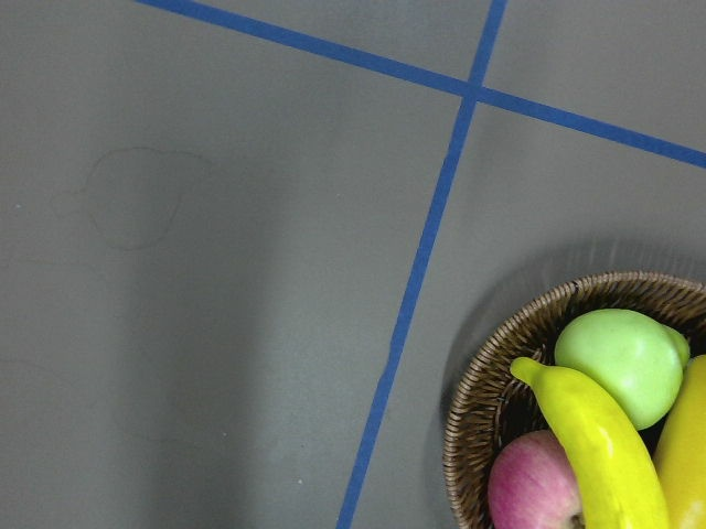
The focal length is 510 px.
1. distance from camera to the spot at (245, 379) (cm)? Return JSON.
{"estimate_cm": 35.3}
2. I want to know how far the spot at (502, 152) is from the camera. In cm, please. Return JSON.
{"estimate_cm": 34.9}
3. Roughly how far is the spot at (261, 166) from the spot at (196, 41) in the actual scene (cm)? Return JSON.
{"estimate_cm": 8.8}
